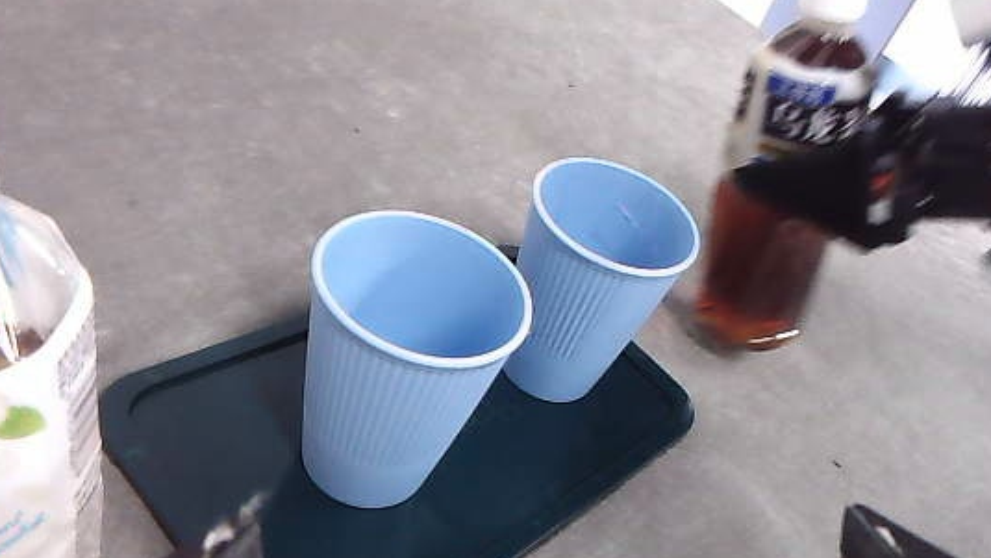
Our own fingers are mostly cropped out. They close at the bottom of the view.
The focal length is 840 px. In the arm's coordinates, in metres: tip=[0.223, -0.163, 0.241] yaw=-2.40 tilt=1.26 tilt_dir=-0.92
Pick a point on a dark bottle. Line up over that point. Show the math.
Dark bottle: pixel (762, 258)
Where the gripper would land: below the picture
Offset right in the picture: about 0.167 m
Offset up in the picture: about 0.335 m
Picture right, in the arm's axes = (cos(yaw), sin(yaw)) = (cos(-2.40), sin(-2.40)) = (-0.737, -0.675)
Picture up, in the arm's axes = (-sin(yaw), cos(yaw)) = (0.675, -0.737)
Move = offset right * picture right + offset up * picture up = 0.167 * (-0.737, -0.675) + 0.335 * (0.675, -0.737) = (0.103, -0.360) m
Target = tip + move = (0.223, -0.163) + (0.103, -0.360) = (0.326, -0.523) m
Distance to move = sqrt(0.103^2 + (-0.360)^2) = 0.374 m
Lined up before moving (within 0.02 m)? 0.374 >= 0.02, so no
